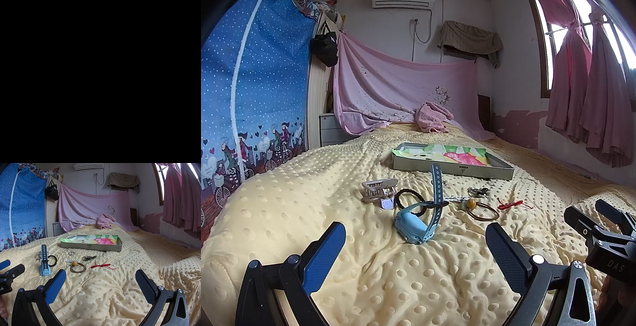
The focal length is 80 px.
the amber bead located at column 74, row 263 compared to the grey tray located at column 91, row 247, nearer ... amber bead
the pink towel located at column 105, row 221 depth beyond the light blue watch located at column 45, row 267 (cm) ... 120.1
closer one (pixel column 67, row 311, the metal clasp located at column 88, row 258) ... pixel column 67, row 311
